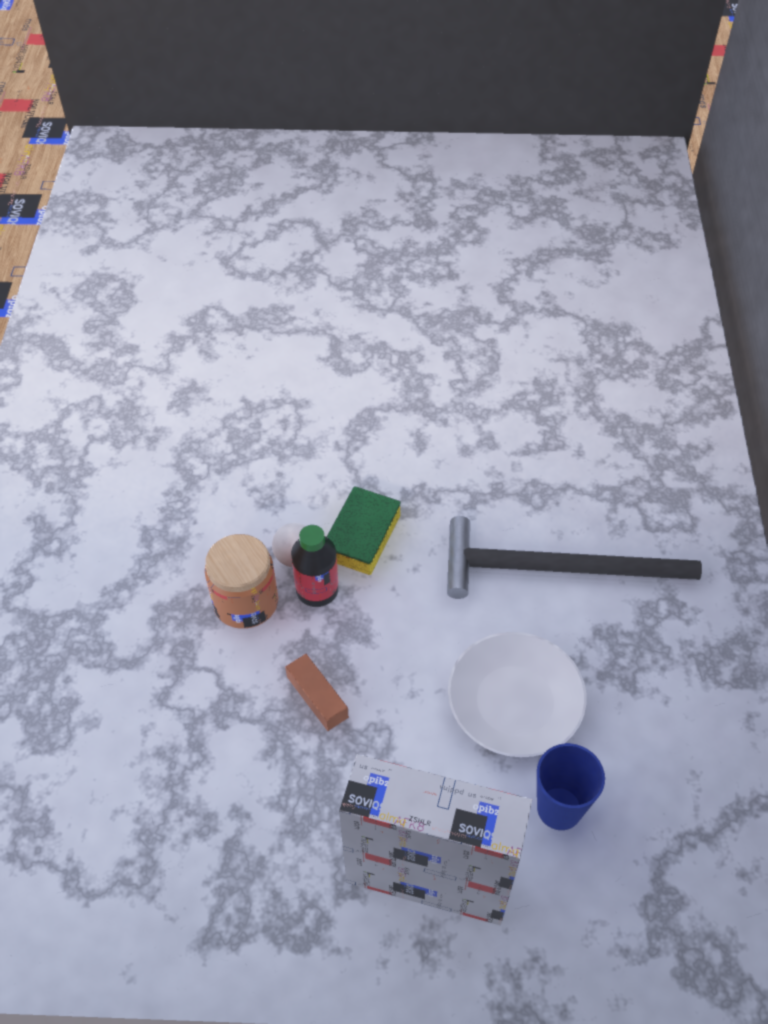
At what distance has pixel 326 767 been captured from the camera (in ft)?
4.127

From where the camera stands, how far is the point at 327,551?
1316 millimetres

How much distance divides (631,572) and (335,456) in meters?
0.430

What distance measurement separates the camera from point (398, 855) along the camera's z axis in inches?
41.89

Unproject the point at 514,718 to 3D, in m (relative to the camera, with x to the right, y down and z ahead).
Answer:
(0.153, 0.241, 1.288)

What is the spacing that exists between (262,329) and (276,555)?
1.430 feet

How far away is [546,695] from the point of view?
4.283ft

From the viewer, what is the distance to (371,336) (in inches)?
65.34

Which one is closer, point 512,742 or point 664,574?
point 512,742

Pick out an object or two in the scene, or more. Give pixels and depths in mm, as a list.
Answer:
- box (432, 838): 1001 mm
- hammer (551, 562): 1393 mm

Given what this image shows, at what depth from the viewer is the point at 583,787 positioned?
1.207 m

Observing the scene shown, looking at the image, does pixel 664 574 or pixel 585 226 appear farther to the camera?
pixel 585 226

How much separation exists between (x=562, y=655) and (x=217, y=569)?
422 mm

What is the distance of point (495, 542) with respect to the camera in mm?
1439

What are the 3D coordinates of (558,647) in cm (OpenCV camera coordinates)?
(20.9, 16.2, 131.9)

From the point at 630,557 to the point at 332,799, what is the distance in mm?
482

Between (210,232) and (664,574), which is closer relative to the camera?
(664,574)

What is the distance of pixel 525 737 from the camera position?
1272mm
